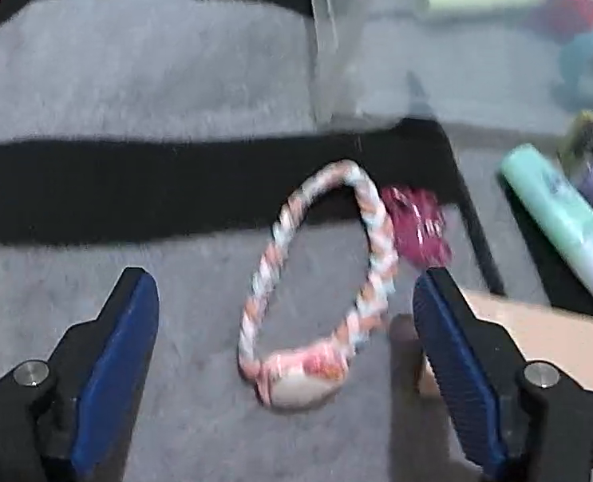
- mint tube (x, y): column 574, row 228
